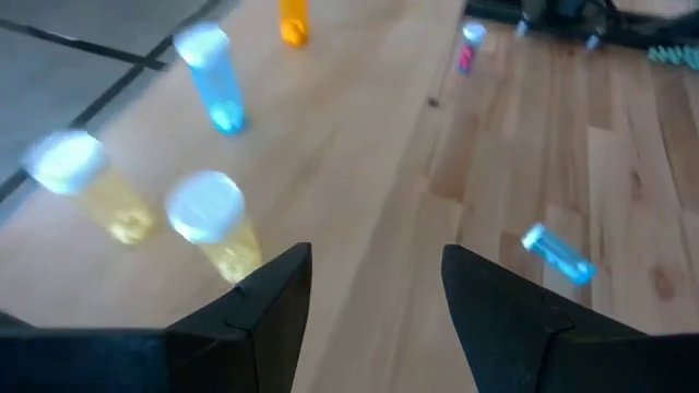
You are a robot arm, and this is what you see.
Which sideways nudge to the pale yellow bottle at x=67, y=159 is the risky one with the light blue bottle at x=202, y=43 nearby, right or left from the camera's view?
right

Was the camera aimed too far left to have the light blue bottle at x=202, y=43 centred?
no

